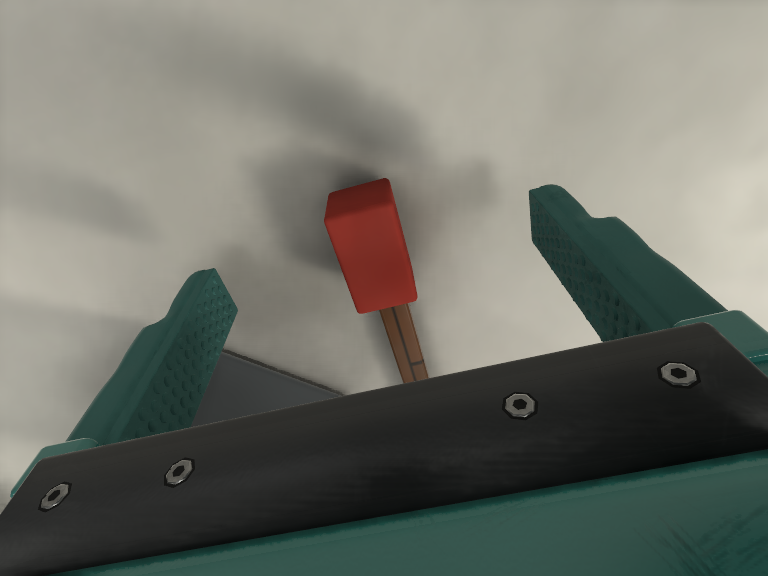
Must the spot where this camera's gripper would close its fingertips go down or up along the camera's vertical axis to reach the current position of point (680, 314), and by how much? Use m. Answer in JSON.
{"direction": "down", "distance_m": 0.017}

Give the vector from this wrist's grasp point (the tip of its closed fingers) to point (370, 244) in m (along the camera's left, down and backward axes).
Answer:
(0.001, -0.004, -0.007)

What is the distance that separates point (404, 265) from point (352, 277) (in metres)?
0.02

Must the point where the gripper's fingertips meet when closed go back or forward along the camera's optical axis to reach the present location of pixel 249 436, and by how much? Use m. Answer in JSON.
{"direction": "back", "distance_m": 0.086}

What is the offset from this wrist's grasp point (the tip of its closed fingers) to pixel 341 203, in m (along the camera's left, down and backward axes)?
(0.012, -0.020, -0.009)

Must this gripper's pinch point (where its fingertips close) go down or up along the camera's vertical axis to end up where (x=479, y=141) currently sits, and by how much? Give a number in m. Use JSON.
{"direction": "up", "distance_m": 0.046}

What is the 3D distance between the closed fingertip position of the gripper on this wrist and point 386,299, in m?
0.03

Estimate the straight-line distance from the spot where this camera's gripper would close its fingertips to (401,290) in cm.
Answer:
2.5

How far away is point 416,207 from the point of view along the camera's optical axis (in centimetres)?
18.5

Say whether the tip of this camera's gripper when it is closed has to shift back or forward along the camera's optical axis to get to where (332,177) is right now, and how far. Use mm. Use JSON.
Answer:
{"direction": "forward", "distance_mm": 24}

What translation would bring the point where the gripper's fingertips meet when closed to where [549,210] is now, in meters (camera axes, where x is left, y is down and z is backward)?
(-0.053, -0.011, 0.026)

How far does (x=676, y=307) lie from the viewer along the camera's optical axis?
82 millimetres

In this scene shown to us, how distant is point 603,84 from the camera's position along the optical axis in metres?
0.16

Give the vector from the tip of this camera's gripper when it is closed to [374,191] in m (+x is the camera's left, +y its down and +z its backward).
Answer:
(0.000, -0.025, -0.010)

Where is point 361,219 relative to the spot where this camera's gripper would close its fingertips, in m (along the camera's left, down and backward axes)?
(0.004, -0.012, -0.001)

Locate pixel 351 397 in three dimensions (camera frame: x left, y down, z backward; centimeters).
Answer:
(0.5, 1.7, -6.7)

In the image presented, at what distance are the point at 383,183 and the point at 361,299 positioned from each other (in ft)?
0.15

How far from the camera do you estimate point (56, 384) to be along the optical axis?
0.23m

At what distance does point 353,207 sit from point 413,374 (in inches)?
4.10

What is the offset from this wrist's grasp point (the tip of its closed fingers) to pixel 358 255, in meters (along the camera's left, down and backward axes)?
(0.006, 0.000, -0.009)
